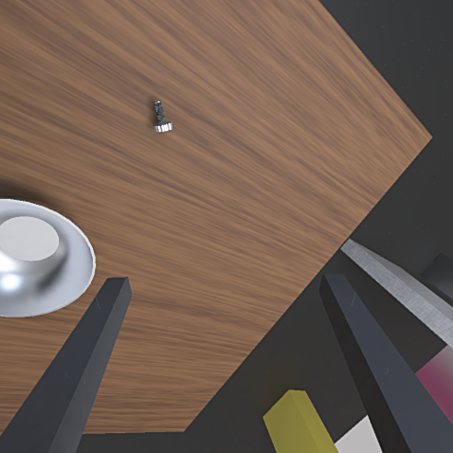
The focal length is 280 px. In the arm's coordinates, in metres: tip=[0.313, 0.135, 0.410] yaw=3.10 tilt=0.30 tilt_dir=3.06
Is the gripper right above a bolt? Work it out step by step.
Bolt: pixel (161, 118)
Going straight down, the gripper lands at: (151, 120)
Offset right in the image ≈ 0.012 m
Offset up in the image ≈ 0.003 m
Image right, in the arm's axes = (cos(yaw), sin(yaw)) = (cos(3.10), sin(3.10)) = (-0.999, 0.042)
Image up, in the arm's axes = (-sin(yaw), cos(yaw)) = (-0.042, -0.999)
Move = offset right · image right + offset up · image up = 0.012 · (-0.999, 0.042) + 0.003 · (-0.042, -0.999) = (-0.012, -0.002) m
Target = tip + move = (0.313, 0.135) + (-0.012, -0.002) = (0.301, 0.133) m
Distance to move = √((-0.012)² + (-0.002)²) = 0.012 m
Lined up (within 0.02 m)? 0.012 < 0.02, so yes
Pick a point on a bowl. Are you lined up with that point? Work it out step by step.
Bowl: pixel (20, 258)
Going straight down, the gripper lands at: (151, 120)
Offset right in the image ≈ -0.208 m
Offset up in the image ≈ -0.170 m
Image right, in the arm's axes = (cos(yaw), sin(yaw)) = (cos(3.10), sin(3.10)) = (-0.999, 0.042)
Image up, in the arm's axes = (-sin(yaw), cos(yaw)) = (-0.042, -0.999)
Move = offset right · image right + offset up · image up = -0.208 · (-0.999, 0.042) + (-0.170) · (-0.042, -0.999) = (0.215, 0.161) m
Target = tip + move = (0.313, 0.135) + (0.215, 0.161) = (0.528, 0.296) m
Distance to move = √(0.215² + 0.161²) = 0.269 m
Lined up (within 0.02 m)? 0.269 ≥ 0.02, so no
